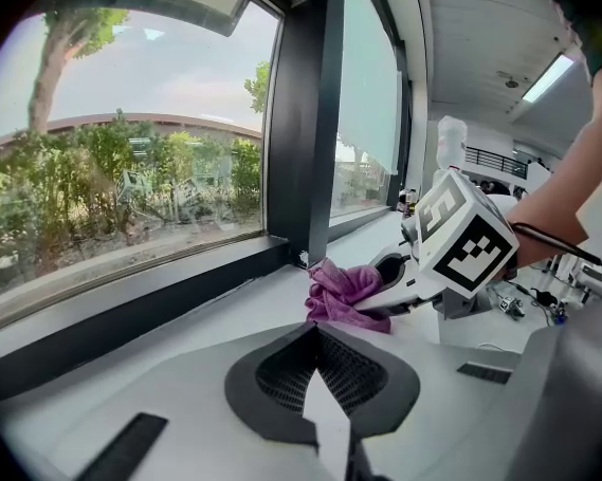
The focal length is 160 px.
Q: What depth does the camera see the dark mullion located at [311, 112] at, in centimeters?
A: From where the picture was taken, the dark mullion located at [311, 112] is about 23.5cm away.
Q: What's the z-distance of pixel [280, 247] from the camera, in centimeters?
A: As far as I can tell, pixel [280, 247] is 32.3cm from the camera.
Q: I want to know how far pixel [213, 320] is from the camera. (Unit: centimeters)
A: The z-distance from the camera to pixel [213, 320] is 20.8cm.
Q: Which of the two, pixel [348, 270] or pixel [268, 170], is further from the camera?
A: Between pixel [348, 270] and pixel [268, 170], the greater distance from the camera belongs to pixel [268, 170].
